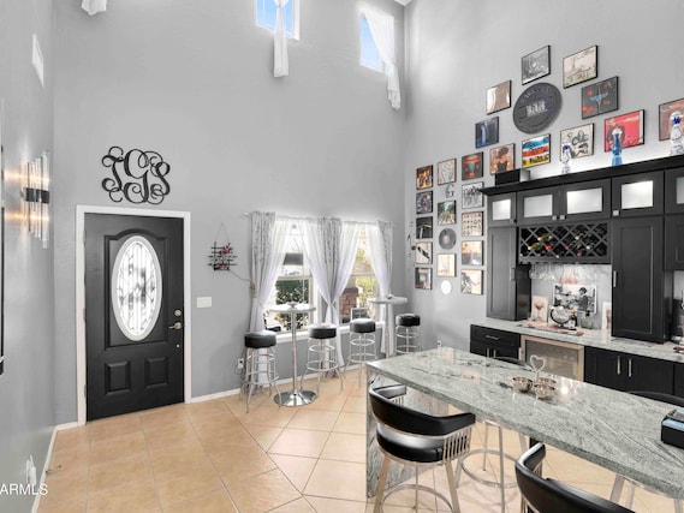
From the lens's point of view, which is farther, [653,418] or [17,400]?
[17,400]

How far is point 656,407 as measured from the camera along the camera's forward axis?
1839 millimetres

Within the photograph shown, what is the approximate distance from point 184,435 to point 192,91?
3856 millimetres

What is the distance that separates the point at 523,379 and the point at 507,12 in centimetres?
498

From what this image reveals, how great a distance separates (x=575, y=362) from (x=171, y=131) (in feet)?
16.7

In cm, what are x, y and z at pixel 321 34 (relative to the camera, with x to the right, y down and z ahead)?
(-30, -333, 556)

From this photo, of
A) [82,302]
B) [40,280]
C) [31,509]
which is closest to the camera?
[31,509]

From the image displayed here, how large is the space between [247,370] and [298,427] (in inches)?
44.4

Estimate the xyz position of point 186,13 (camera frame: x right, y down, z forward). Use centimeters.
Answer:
(-187, -292, 449)

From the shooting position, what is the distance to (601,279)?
158 inches

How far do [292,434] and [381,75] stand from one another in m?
5.51

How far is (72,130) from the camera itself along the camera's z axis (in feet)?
12.7

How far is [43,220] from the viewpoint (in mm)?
2945

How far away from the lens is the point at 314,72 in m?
5.46

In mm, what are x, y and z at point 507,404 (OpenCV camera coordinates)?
(847, 754, 1879)

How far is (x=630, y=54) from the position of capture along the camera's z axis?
149 inches

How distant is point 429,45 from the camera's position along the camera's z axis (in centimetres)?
600

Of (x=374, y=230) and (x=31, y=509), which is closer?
(x=31, y=509)

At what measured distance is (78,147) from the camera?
3881 millimetres

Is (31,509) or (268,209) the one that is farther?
(268,209)

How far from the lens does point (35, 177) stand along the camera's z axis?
8.29 feet

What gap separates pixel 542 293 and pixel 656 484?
3611 millimetres

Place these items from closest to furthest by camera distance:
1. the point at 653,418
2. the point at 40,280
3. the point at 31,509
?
the point at 653,418 < the point at 31,509 < the point at 40,280
